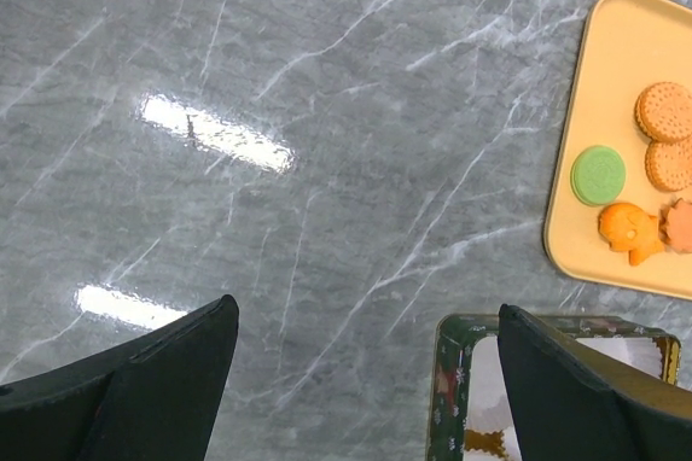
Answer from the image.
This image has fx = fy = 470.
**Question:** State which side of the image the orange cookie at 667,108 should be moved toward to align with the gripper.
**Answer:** left

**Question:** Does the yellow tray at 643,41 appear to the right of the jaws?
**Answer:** yes

